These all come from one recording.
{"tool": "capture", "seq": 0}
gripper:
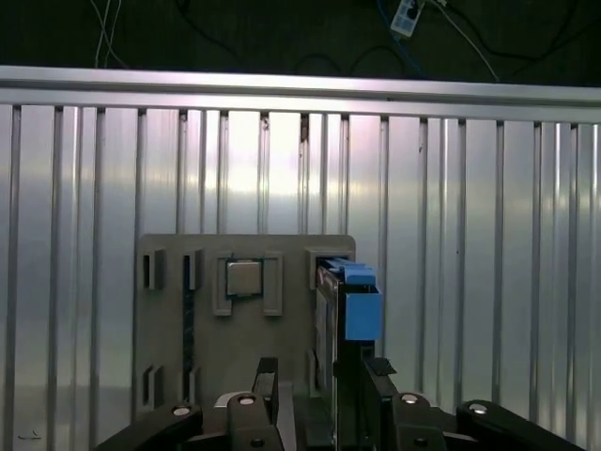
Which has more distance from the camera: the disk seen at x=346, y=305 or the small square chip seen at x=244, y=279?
small square chip
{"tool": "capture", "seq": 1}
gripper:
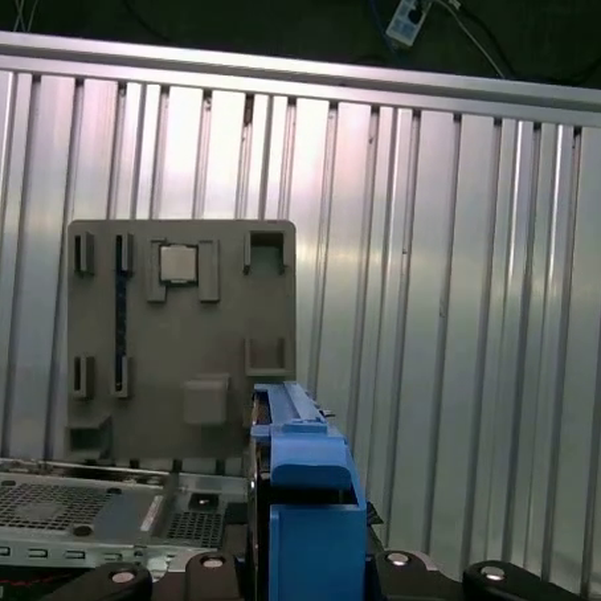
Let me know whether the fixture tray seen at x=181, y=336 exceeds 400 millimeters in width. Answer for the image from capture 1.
No
